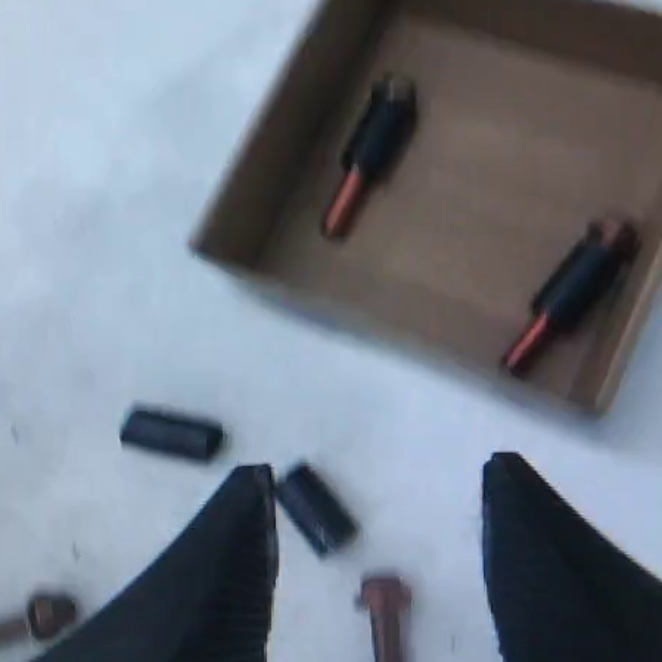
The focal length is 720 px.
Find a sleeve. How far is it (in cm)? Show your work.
Position in the image: (316, 509)
Opposite edges: (286, 475), (343, 546)
Span in the image = √((343 − 286)² + (546 − 475)²) = 91 px
Actual span ≈ 2.9 cm
Depth = focal length × actual span / span in the image = 720 × 2.9 / 91 = 22.9 cm
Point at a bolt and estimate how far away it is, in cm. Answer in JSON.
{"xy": [388, 612], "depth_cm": 23.6}
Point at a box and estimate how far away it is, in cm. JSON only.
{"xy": [277, 127], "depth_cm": 25.5}
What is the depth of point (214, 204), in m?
0.240
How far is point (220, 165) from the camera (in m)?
0.280
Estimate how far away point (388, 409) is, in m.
0.256
